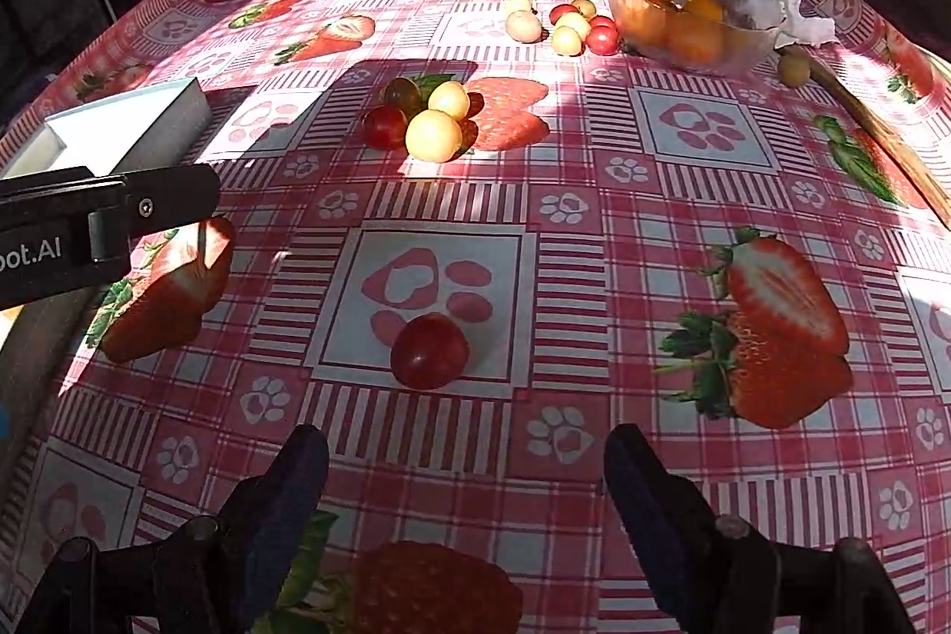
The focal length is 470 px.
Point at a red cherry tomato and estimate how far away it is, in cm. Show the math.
Pixel: (431, 350)
Edge pixels: (392, 372), (462, 333)
Apparent span = sqrt((462 - 392)^2 + (372 - 333)^2) = 80 px
Real span ≈ 2.4 cm
Distance from the camera = focal length * real span / apparent span = 470 * 2.4 / 80 = 14.1 cm
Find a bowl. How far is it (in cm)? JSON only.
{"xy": [687, 41], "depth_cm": 21.9}
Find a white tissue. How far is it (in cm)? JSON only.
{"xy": [773, 6], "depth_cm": 21.9}
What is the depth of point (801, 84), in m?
0.231
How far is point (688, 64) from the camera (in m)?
0.237
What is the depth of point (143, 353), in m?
0.163
